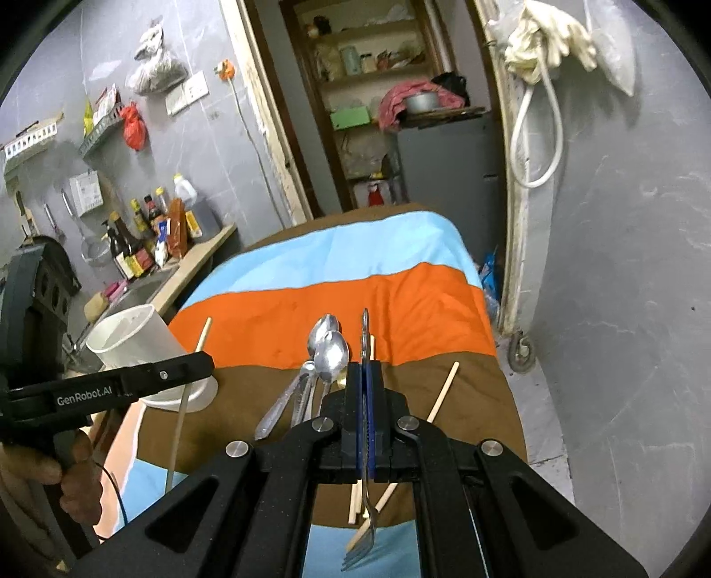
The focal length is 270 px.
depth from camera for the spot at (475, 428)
20 cm
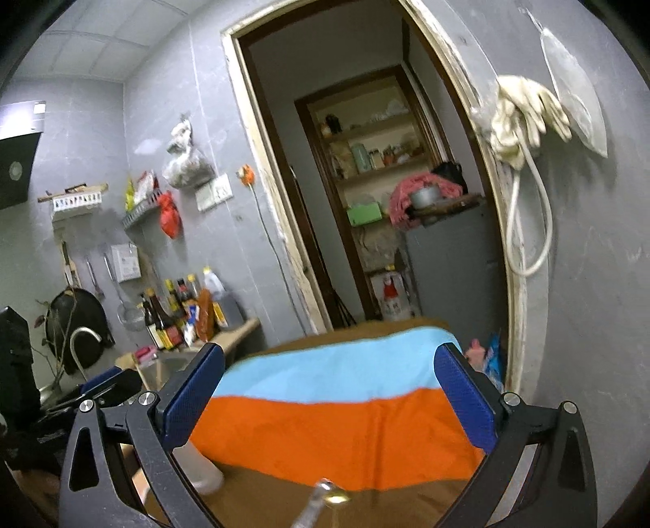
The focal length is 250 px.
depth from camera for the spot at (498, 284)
101 cm
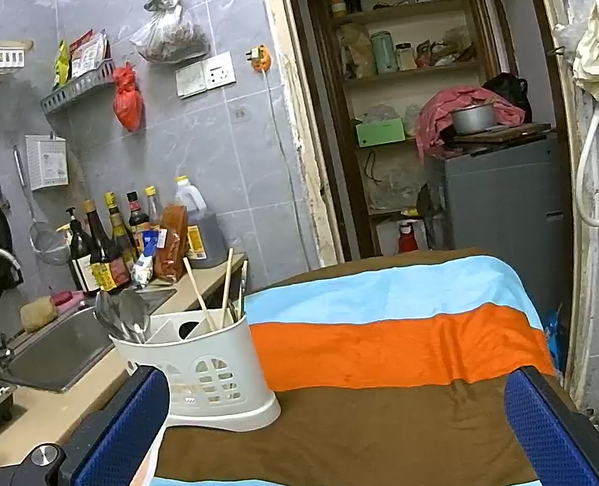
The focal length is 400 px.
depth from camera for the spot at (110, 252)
102 cm
